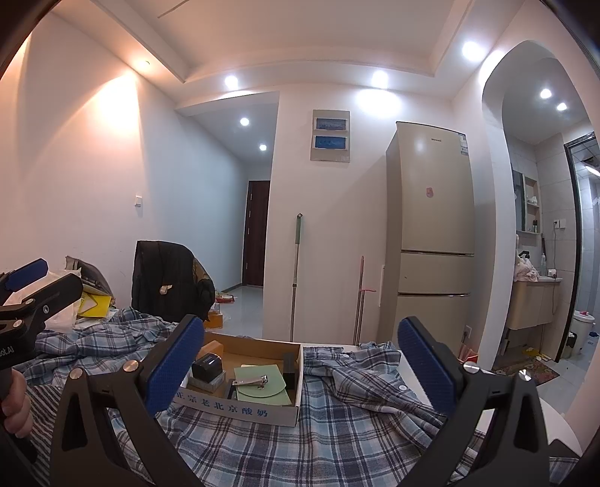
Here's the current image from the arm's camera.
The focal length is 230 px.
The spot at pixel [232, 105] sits 2.091 metres from the camera.
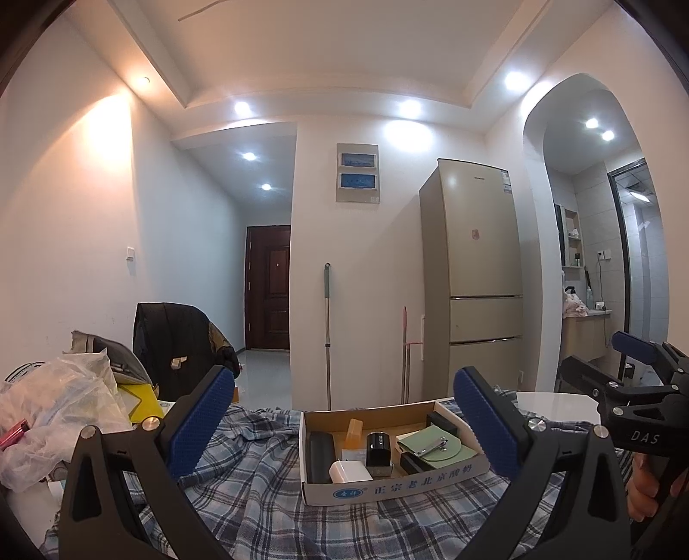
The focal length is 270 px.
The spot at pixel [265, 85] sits 1.519 metres from the camera.
